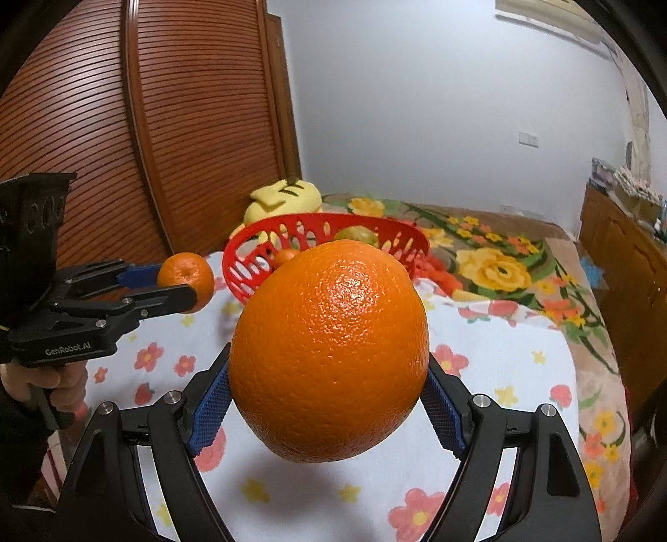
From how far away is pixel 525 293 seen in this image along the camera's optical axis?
0.672m

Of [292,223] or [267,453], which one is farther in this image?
[292,223]

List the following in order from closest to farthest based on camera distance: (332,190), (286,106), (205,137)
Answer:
1. (205,137)
2. (286,106)
3. (332,190)

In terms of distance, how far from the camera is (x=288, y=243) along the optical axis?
0.390m

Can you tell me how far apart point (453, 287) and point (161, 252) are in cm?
100.2

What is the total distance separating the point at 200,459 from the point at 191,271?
186 millimetres

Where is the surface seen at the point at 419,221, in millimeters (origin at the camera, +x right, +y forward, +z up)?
(438, 1143, 259)

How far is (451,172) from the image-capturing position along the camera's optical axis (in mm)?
1705

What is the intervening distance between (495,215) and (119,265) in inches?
57.41

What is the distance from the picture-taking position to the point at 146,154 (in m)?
0.595

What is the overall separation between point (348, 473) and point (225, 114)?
1139mm

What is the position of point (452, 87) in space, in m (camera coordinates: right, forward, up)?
(0.898, 1.297, 1.345)

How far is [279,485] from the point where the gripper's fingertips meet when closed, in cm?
15.6

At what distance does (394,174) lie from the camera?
1.935 m

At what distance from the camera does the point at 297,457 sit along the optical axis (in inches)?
2.92

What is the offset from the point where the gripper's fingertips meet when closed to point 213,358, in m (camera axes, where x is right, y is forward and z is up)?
(-0.144, 0.161, -0.067)

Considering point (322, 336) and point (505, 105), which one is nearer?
point (322, 336)

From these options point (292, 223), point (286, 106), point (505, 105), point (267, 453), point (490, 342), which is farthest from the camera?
point (286, 106)

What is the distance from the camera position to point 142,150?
22.79 inches

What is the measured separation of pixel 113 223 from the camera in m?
0.589

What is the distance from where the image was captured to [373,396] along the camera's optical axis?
0.221 ft

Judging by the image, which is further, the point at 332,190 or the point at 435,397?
the point at 332,190

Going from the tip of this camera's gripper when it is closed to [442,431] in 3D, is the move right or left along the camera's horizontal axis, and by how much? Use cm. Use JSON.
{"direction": "right", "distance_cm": 3.9}

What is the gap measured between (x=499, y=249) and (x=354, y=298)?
3.580 feet

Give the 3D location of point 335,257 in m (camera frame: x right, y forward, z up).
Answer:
(0.003, 0.085, 0.006)

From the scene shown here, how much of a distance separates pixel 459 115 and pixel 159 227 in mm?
1949

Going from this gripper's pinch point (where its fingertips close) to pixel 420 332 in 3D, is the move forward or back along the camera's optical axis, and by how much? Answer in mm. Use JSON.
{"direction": "back", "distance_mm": 48}
